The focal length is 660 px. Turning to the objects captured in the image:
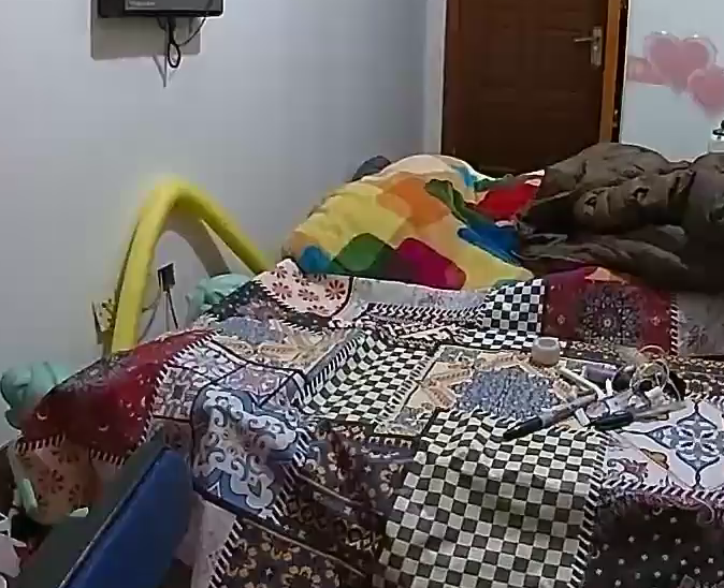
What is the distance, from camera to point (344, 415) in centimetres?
74.9

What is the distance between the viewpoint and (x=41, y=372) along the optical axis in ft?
3.62

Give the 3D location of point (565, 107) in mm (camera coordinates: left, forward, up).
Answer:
(-998, 3081, 930)

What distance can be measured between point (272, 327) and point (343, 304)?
0.799 feet

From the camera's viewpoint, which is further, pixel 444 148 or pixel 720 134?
pixel 444 148

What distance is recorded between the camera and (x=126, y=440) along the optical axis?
2.389 feet

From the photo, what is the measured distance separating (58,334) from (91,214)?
0.29m

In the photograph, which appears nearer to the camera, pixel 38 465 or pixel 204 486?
pixel 204 486

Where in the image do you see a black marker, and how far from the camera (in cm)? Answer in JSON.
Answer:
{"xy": [551, 417], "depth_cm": 70.6}

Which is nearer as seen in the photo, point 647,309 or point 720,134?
point 647,309

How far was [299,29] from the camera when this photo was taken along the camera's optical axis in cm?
215.3

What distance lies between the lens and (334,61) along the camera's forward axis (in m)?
2.43

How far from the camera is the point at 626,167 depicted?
115.1 centimetres

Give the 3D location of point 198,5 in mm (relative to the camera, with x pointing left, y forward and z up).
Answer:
(442, 1551, 727)

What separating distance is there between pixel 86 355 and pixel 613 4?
7.258ft

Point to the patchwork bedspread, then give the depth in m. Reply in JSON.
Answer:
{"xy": [497, 517], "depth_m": 0.620}

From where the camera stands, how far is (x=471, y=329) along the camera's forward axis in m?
0.96

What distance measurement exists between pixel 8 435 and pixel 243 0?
54.13 inches

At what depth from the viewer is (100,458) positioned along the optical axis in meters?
0.75
